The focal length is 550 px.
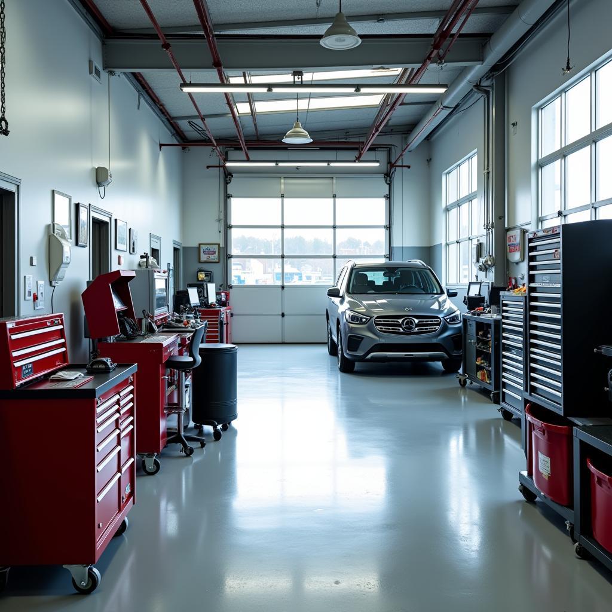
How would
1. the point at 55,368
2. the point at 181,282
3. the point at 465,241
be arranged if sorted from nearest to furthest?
the point at 55,368 < the point at 465,241 < the point at 181,282

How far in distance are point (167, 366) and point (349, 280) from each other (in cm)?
462

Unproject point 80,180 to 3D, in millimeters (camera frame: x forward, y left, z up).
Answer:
(6117, 2488, 1385)

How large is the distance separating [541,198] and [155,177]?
21.1ft

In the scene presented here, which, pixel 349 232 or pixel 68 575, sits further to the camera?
pixel 349 232

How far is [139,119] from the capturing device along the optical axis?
8.78 metres

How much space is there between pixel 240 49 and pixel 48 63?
265 centimetres

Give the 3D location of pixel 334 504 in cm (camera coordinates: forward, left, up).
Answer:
(327, -17, -117)

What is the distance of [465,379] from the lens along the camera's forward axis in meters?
6.88

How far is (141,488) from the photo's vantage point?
11.6ft

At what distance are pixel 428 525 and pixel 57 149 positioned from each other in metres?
4.80

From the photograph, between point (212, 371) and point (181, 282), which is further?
point (181, 282)

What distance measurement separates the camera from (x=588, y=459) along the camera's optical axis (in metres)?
2.60

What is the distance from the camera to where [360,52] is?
23.5 feet

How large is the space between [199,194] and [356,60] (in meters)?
6.30

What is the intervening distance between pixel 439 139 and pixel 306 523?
1055 cm

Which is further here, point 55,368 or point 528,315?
point 528,315

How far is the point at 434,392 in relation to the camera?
663cm

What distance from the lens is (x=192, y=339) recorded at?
4379 mm

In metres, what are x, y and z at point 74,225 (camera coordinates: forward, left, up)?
(5.98, 2.50, 0.87)

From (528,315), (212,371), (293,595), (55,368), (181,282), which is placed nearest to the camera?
(293,595)

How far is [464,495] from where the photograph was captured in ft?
11.1

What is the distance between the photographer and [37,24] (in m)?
5.02
